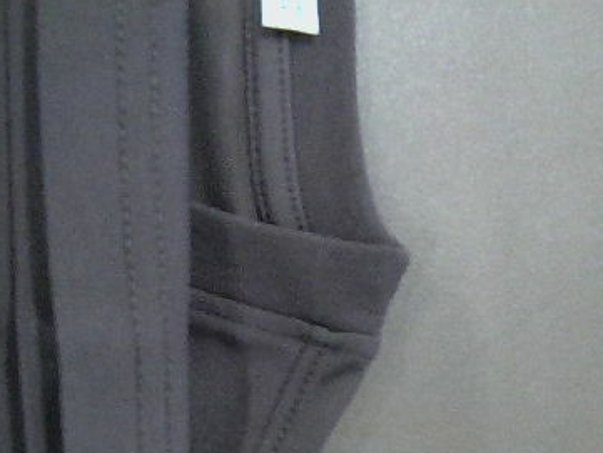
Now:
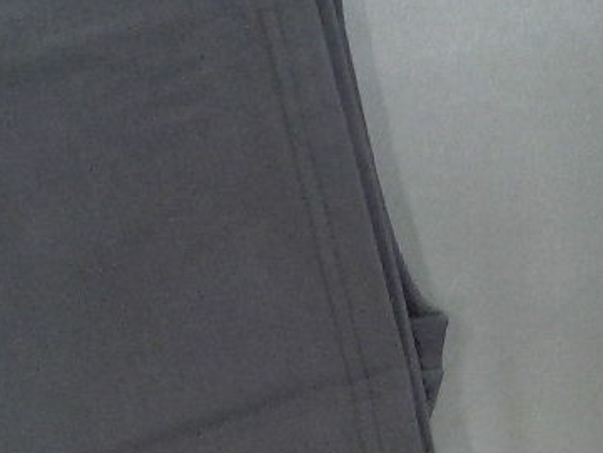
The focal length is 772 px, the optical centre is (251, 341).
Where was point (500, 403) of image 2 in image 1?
[445, 414]
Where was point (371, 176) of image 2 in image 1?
out of view
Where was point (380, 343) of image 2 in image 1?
[289, 272]
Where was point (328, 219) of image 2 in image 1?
[254, 41]
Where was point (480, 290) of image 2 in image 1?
[458, 229]
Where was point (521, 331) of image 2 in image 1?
[502, 310]
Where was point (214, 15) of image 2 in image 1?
out of view
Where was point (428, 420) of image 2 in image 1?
[333, 417]
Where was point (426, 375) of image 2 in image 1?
[348, 343]
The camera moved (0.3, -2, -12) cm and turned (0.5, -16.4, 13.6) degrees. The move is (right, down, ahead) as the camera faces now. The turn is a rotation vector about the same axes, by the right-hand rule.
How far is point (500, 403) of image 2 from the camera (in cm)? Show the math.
Match in image 1: (445, 414)
Lens distortion: small
Without the rotation = (445, 414) rotated by (-0.5, 16.4, -13.6) degrees = (719, 348)
Shift in x = 719 - 500 = 219 px
Pixels from centre = 719 - 251 = 468 px
Depth = (focal length · move right - pixels from centre · move ahead) / shift = (772 · 0.3 - 468 · (-12)) / 219 = (231.6 - (-5616)) / 219 = 5847.6 / 219 = 26.7 cm
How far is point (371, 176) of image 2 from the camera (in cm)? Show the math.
Match in image 1: out of view, so can't triangulate
Estimated depth ≈ 26.9 cm
